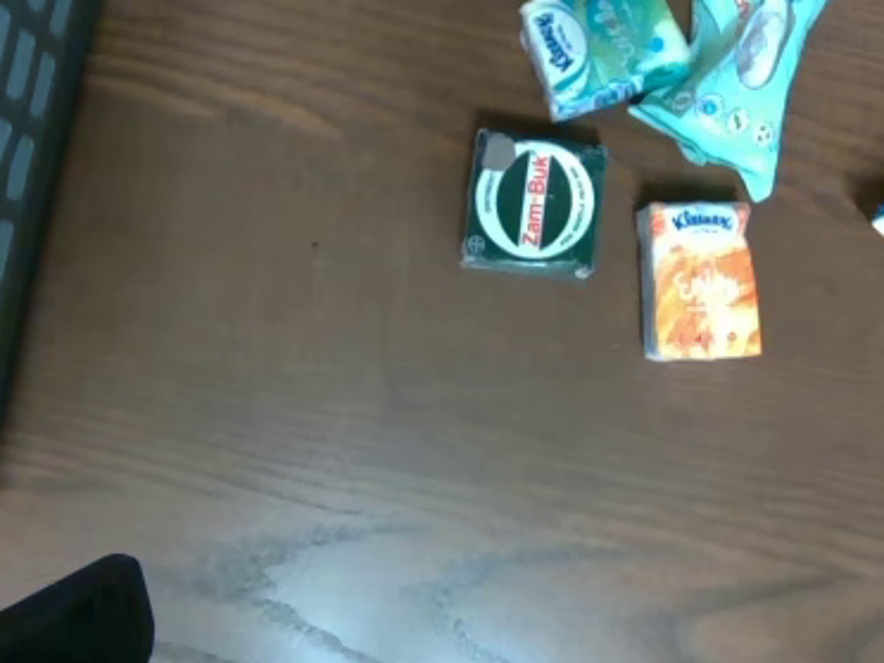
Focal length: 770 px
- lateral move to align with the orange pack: 83 millimeters right
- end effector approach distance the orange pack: 262 millimeters
